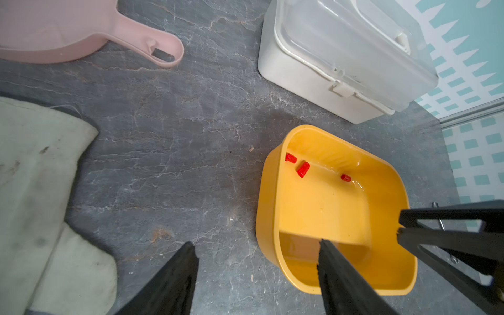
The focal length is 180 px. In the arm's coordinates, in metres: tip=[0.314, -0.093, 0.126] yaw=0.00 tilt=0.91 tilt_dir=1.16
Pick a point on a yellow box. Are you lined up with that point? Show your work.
Yellow box: at (312, 208)
Spot straight below the gripper: (205, 236)
Error right in the image ~ 0.155 m
Error up in the image ~ 0.031 m
Image right, in the arm's axes = (cos(yaw), sin(yaw)) = (cos(0.00), sin(0.00)) = (1.000, 0.000)
Image up, in the arm's axes = (-sin(yaw), cos(yaw)) = (0.000, 1.000)
Move = error right * image right + error up * image up = 0.155 * (1.000, 0.000) + 0.031 * (0.000, 1.000) = (0.155, 0.031) m
Goal = tip + move = (0.314, -0.093) + (0.155, 0.031) = (0.469, -0.062) m
Length of the move = sqrt(0.155**2 + 0.031**2) = 0.158 m
Lined up (within 0.02 m)? 0.158 >= 0.02, so no
